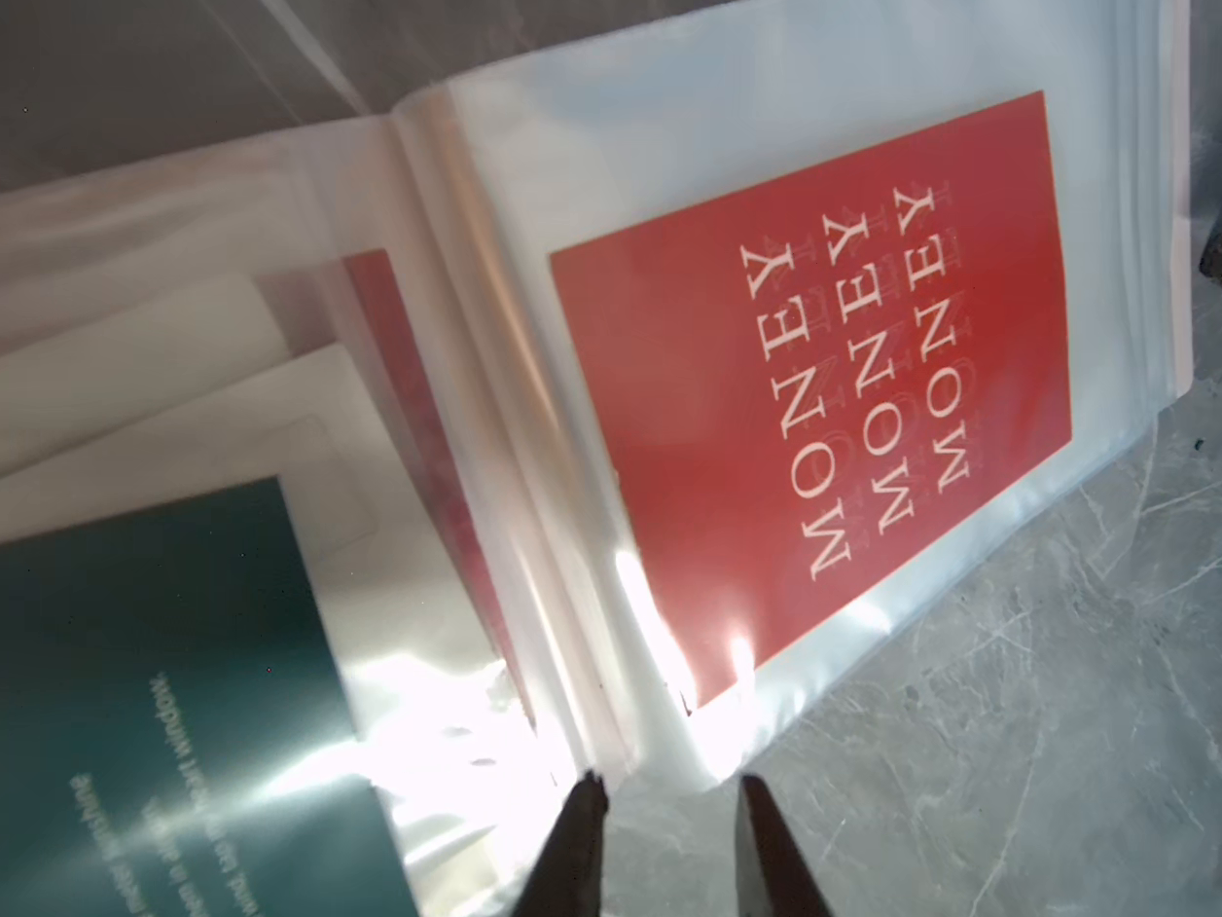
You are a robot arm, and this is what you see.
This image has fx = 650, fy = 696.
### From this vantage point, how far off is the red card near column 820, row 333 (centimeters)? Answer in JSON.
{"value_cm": 14.2}

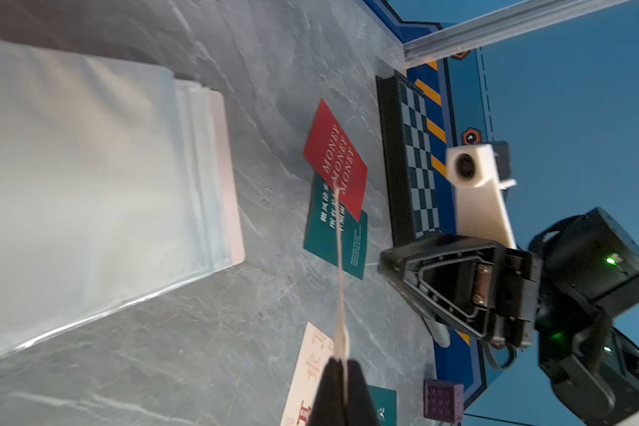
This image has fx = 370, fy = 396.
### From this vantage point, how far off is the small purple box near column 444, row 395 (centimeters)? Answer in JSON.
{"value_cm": 62.7}

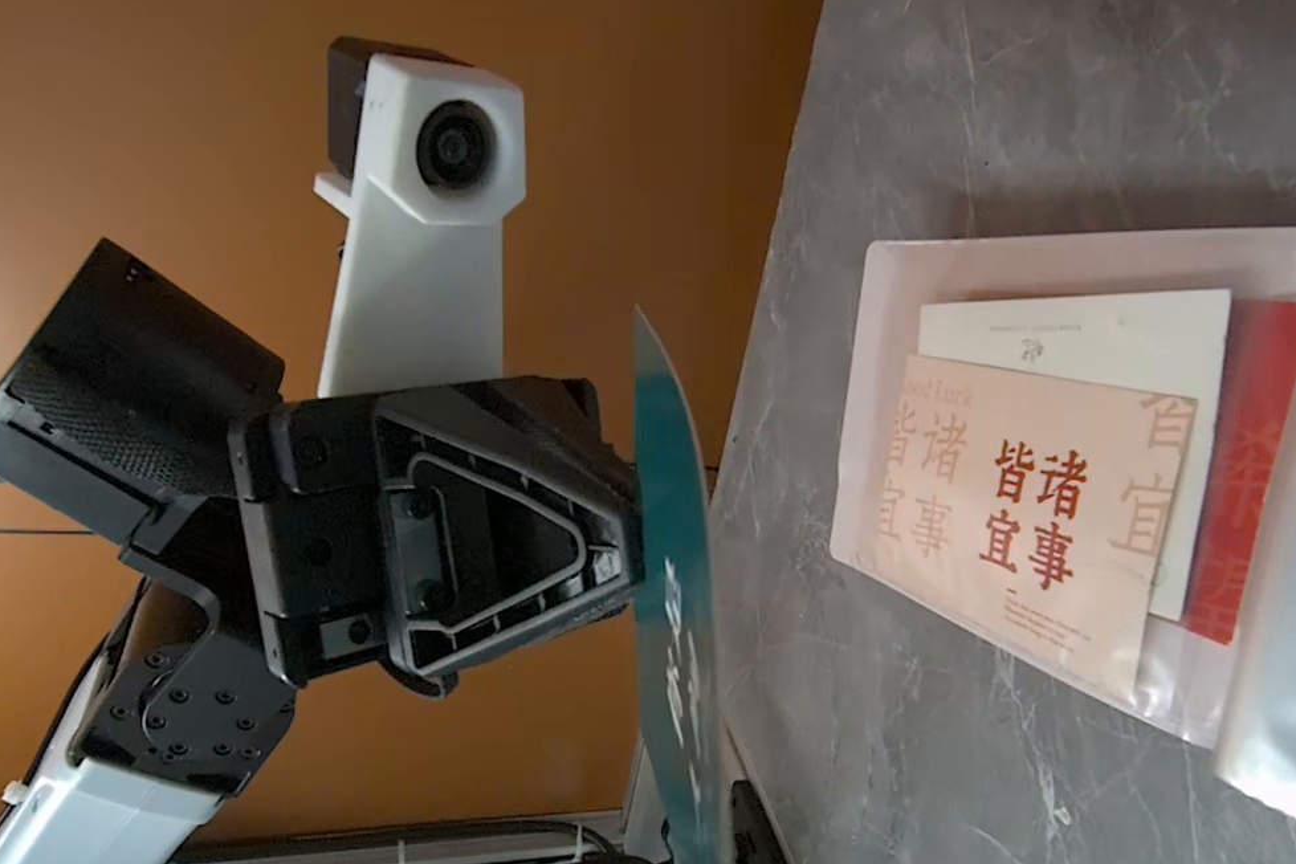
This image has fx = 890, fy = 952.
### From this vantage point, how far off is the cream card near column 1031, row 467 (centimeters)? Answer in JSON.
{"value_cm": 33.0}

